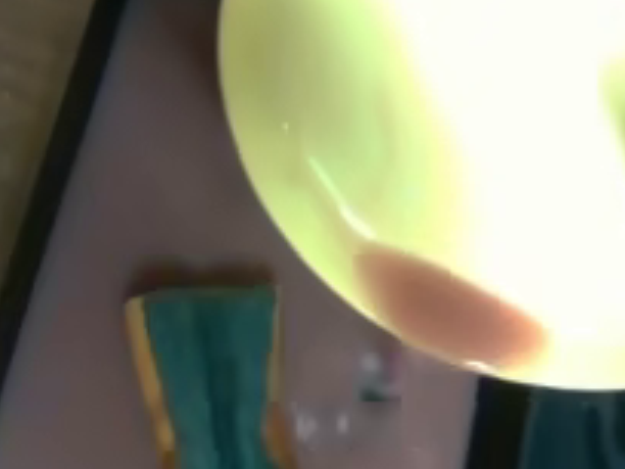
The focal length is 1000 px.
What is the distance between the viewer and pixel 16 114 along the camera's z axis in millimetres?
379

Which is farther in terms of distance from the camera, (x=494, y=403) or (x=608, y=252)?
(x=494, y=403)

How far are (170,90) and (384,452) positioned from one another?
0.525 feet

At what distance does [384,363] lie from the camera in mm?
383

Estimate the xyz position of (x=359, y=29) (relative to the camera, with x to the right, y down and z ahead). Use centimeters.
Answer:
(1.3, -5.3, 26.5)

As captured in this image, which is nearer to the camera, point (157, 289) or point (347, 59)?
point (347, 59)

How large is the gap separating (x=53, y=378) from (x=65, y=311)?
24 millimetres

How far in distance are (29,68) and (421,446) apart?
20.4cm

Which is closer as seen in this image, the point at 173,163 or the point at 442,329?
the point at 442,329

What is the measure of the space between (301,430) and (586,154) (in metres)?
0.160

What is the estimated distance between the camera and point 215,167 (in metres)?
0.389

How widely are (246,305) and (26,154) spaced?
3.92 inches

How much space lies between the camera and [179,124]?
39.0 centimetres

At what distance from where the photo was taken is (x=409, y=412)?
38.0cm

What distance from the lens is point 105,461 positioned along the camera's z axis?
1.138 feet

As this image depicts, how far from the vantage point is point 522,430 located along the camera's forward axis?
1.242ft

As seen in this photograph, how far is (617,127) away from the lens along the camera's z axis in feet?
0.845

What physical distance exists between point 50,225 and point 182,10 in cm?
10.1

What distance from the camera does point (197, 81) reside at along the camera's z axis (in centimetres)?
39.6

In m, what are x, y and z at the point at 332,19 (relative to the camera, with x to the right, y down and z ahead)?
(0.006, -0.055, 0.265)

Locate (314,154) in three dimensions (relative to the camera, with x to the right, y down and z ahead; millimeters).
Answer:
(1, -21, 277)
